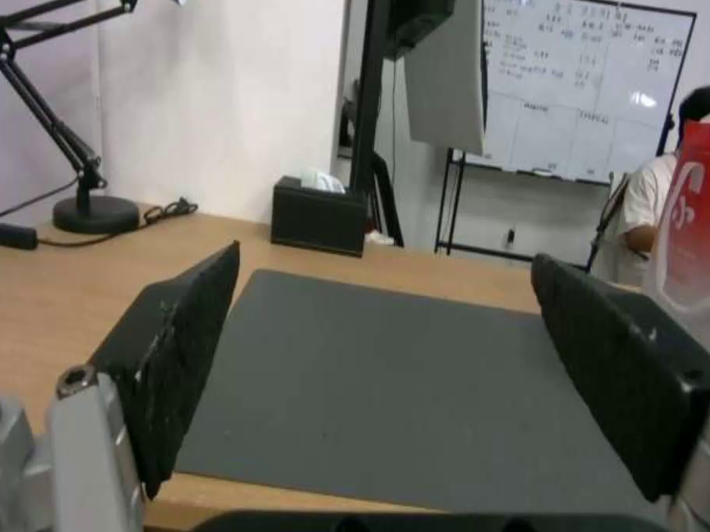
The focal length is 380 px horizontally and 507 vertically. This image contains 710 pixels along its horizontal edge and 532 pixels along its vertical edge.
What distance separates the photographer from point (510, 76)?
2.807 m

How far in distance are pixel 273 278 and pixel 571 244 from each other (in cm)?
334.7

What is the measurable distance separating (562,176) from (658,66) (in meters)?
0.863

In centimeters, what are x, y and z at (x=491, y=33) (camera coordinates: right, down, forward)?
(98.4, -125.8, 272.4)

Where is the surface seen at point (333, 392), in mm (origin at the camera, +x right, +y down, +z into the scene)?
(-23, 106, 423)

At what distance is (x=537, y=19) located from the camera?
2702 millimetres

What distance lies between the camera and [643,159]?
117.53 inches

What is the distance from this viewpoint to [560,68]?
2790 mm

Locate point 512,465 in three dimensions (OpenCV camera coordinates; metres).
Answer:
(0.157, 0.149, 0.376)

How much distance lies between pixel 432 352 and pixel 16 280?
0.581m

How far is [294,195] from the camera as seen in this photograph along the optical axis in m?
0.774

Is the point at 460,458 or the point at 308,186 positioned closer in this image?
the point at 460,458

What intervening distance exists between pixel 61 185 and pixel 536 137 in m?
3.003

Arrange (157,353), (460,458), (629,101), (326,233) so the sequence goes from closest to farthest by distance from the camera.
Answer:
1. (157,353)
2. (460,458)
3. (326,233)
4. (629,101)

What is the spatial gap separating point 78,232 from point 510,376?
0.749 metres

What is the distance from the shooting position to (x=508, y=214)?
3222 millimetres

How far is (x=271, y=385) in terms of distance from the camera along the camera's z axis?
0.420m

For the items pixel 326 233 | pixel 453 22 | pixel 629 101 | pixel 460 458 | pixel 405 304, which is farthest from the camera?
pixel 629 101

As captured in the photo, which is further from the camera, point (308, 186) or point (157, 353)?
point (308, 186)

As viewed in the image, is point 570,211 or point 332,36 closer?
point 332,36

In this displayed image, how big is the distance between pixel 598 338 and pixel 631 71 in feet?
11.619

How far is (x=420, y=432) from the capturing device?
1.292 ft

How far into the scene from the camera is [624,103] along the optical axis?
2860mm
